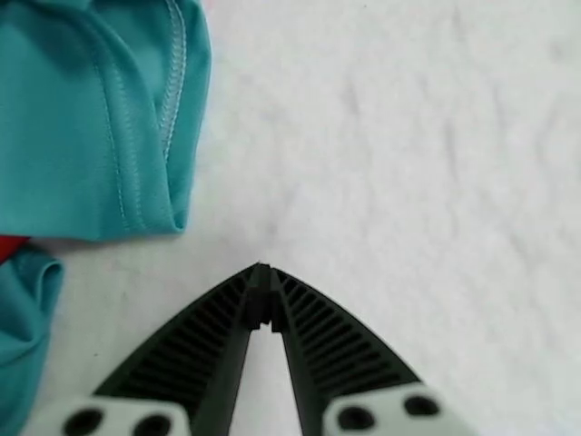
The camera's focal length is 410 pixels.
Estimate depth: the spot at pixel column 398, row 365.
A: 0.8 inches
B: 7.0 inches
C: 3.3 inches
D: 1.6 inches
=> C
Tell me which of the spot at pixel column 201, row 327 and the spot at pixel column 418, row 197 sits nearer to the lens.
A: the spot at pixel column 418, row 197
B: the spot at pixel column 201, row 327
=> B
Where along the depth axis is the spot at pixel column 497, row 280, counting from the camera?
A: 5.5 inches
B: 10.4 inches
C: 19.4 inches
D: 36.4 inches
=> A
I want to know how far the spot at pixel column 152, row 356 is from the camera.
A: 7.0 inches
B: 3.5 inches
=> B
